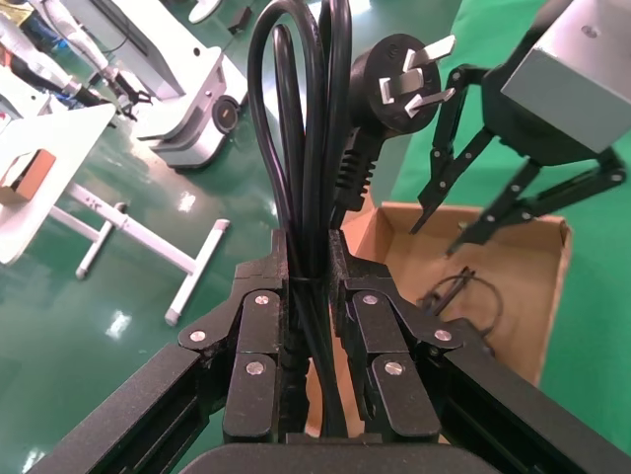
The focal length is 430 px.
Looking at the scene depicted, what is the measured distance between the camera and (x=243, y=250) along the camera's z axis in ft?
5.664

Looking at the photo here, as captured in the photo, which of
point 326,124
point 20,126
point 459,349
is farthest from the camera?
point 20,126

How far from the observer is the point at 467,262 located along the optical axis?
1.431 ft

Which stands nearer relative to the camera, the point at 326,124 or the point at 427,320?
the point at 427,320

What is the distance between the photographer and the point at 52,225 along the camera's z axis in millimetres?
2647

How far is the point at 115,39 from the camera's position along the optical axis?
172.7 cm

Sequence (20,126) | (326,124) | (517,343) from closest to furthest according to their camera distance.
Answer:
(326,124) → (517,343) → (20,126)

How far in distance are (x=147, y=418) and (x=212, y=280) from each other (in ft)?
5.526

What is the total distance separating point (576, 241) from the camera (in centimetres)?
39.9

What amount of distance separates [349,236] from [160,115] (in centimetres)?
189.1

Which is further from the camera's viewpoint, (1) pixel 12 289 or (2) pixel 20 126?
(1) pixel 12 289

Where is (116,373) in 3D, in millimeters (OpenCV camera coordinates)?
(-813, 559, 1685)

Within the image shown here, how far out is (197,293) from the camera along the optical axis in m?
1.717

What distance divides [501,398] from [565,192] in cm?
25.2

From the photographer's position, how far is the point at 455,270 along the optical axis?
43.9 centimetres

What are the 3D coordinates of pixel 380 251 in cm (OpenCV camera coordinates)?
(6.9, 1.6, 47.2)

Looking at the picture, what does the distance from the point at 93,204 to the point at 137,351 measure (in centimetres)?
67.9

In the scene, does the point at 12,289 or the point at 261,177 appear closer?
the point at 261,177

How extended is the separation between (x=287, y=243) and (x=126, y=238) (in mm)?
2213

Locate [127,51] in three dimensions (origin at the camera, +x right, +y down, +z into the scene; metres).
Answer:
(-0.850, -0.837, 1.880)

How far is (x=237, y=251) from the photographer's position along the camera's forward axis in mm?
1738

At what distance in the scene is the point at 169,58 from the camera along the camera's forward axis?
196.8cm

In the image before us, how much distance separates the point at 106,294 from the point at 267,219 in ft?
2.983
